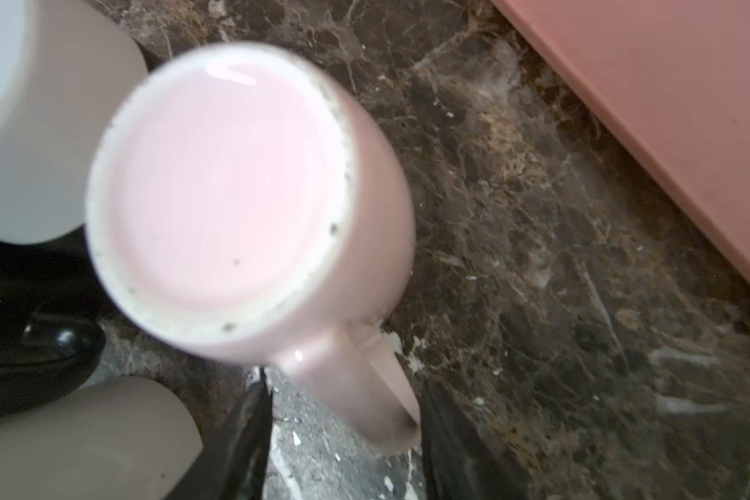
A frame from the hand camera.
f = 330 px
Which direction, right or left, should a viewer glance to move from the white ceramic mug @ (9, 70) over to the pinkish-white ceramic mug @ (249, 208) in this picture?
Answer:
right
Which half of the photo, right or left, would you crop off to get rid of the part of the pink plastic tray @ (664, 13)?
Answer:
right
From this camera angle, which side of the pinkish-white ceramic mug @ (249, 208) should you search to find the white ceramic mug @ (9, 70): left or right?
Answer:
left
Does the left half of the photo contain more or less of the pink plastic tray @ (664, 13) than the right half?
Answer:
less
